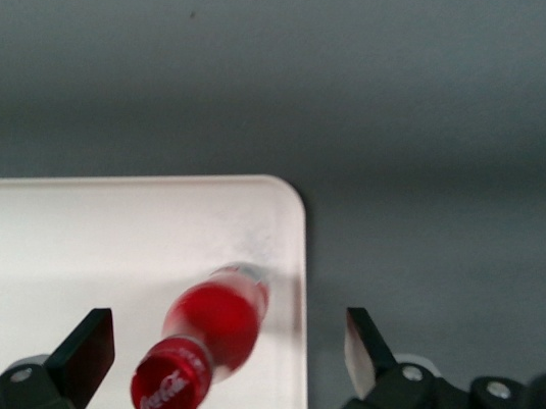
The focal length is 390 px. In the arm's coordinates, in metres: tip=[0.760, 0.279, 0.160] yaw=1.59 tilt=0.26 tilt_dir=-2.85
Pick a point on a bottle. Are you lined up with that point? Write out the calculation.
Bottle: at (211, 323)
Going straight down, the gripper lands at: (242, 289)
Offset right in the picture: about -0.012 m
Offset up in the picture: about -0.012 m
Picture right, in the arm's axes = (cos(yaw), sin(yaw)) = (cos(1.59), sin(1.59)) = (-0.019, 1.000)
Picture up, in the arm's axes = (-sin(yaw), cos(yaw)) = (-1.000, -0.019)
Move = offset right * picture right + offset up * picture up = -0.012 * (-0.019, 1.000) + (-0.012) * (-1.000, -0.019) = (0.012, -0.012) m
Goal = tip + move = (0.760, 0.279) + (0.012, -0.012) = (0.772, 0.267) m
Length of the move = sqrt(0.012^2 + (-0.012)^2) = 0.017 m
Lined up (within 0.02 m)? 0.017 < 0.02, so yes
